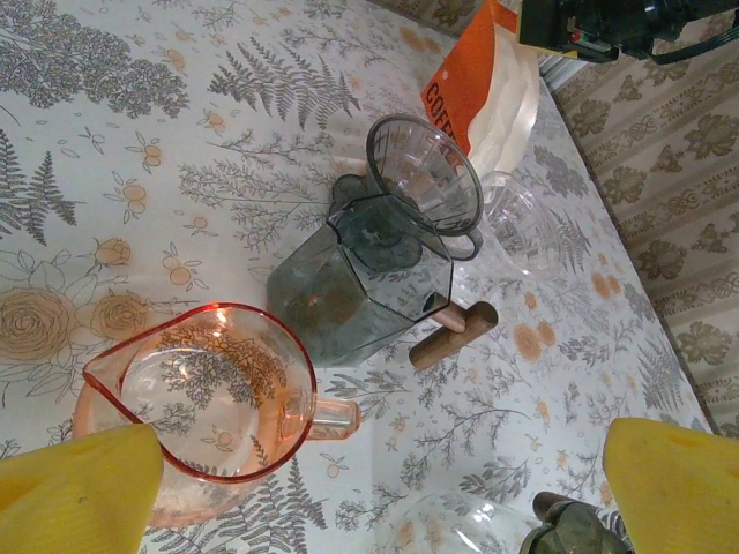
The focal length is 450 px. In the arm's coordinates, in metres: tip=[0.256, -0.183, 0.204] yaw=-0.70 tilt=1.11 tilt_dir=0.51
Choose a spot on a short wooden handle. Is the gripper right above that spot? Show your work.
Short wooden handle: at (453, 335)
Spot straight below the gripper: (220, 488)
Offset right in the picture ≈ 0.145 m
Offset up in the picture ≈ 0.103 m
Picture right, in the arm's axes = (cos(yaw), sin(yaw)) = (cos(-0.70), sin(-0.70)) = (0.765, -0.644)
Picture up, in the arm's axes = (-sin(yaw), cos(yaw)) = (0.644, 0.765)
Move = offset right · picture right + offset up · picture up = 0.145 · (0.765, -0.644) + 0.103 · (0.644, 0.765) = (0.177, -0.015) m
New position = tip + move = (0.256, -0.183) + (0.177, -0.015) = (0.433, -0.198) m
Length of the move = √(0.177² + (-0.015)²) = 0.178 m
Lined up (within 0.02 m)? 0.178 ≥ 0.02, so no
